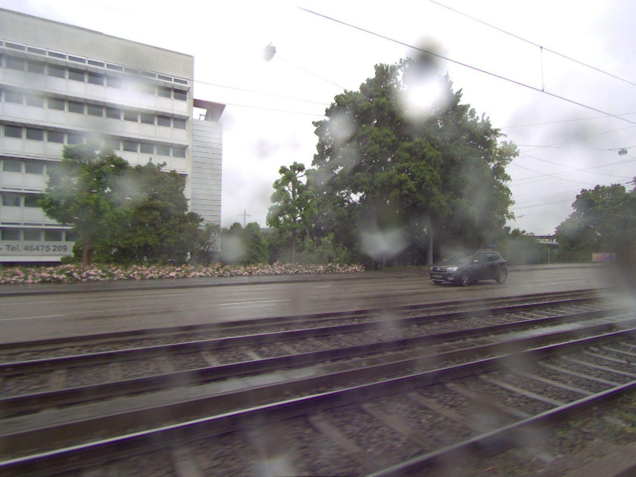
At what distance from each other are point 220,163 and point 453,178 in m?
48.8

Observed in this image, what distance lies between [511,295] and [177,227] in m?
27.1

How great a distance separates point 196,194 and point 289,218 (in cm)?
4646

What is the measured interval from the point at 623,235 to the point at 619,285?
49314mm

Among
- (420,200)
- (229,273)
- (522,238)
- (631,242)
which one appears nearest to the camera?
(229,273)

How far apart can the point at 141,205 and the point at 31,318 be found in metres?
25.7

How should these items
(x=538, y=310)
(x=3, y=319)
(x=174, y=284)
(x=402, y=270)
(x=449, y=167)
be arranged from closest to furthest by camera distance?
1. (x=3, y=319)
2. (x=538, y=310)
3. (x=174, y=284)
4. (x=402, y=270)
5. (x=449, y=167)

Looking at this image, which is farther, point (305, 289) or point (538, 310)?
point (305, 289)

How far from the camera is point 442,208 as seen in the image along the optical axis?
2676cm

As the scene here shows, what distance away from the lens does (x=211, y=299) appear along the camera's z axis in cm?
1168

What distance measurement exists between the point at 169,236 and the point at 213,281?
15.3 meters

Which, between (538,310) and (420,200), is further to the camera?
(420,200)

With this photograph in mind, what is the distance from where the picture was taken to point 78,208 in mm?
17992

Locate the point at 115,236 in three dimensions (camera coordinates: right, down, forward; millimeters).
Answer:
(-15315, -135, 29818)

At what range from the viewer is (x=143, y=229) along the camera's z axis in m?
30.3

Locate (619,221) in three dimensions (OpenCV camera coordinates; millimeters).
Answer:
(42788, -2290, 55010)

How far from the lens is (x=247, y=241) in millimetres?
73836

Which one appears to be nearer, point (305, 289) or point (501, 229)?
point (305, 289)

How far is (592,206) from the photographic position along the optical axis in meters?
56.5

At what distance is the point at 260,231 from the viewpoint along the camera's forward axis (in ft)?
247

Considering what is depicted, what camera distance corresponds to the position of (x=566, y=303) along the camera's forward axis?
459 inches

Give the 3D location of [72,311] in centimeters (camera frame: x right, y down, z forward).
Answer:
(-587, 167, 942)

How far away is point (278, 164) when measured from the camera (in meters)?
25.4
